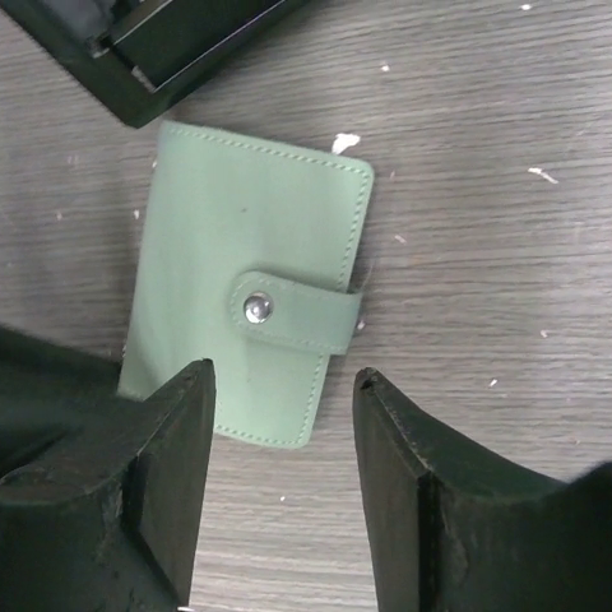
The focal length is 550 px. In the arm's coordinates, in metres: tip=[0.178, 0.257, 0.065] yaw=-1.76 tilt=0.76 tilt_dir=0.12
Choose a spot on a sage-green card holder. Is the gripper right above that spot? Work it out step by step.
Sage-green card holder: at (245, 302)
Where the gripper would land: (317, 346)
Error right in the image ~ -0.024 m
Error up in the image ~ 0.015 m
Image right, in the arm's axes = (cos(yaw), sin(yaw)) = (cos(-1.76), sin(-1.76)) = (-0.188, -0.982)
Image up, in the arm's axes = (-sin(yaw), cos(yaw)) = (0.982, -0.188)
Move = error right * image right + error up * image up = -0.024 * (-0.188, -0.982) + 0.015 * (0.982, -0.188) = (0.019, 0.021) m
Target = tip + move = (0.178, 0.257) + (0.019, 0.021) = (0.197, 0.278) m
Length of the move = sqrt(0.019**2 + 0.021**2) = 0.028 m
Lined up (within 0.02 m)? 0.028 >= 0.02, so no
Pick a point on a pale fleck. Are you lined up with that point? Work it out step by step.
Pale fleck: at (346, 140)
Where the gripper would land: (317, 346)
Error right in the image ~ 0.007 m
Error up in the image ~ 0.070 m
Image right, in the arm's axes = (cos(yaw), sin(yaw)) = (cos(-1.76), sin(-1.76)) = (-0.188, -0.982)
Image up, in the arm's axes = (-sin(yaw), cos(yaw)) = (0.982, -0.188)
Move = error right * image right + error up * image up = 0.007 * (-0.188, -0.982) + 0.070 * (0.982, -0.188) = (0.067, -0.020) m
Target = tip + move = (0.178, 0.257) + (0.067, -0.020) = (0.245, 0.237) m
Length of the move = sqrt(0.067**2 + (-0.020)**2) = 0.070 m
Lined up (within 0.02 m)? 0.070 >= 0.02, so no
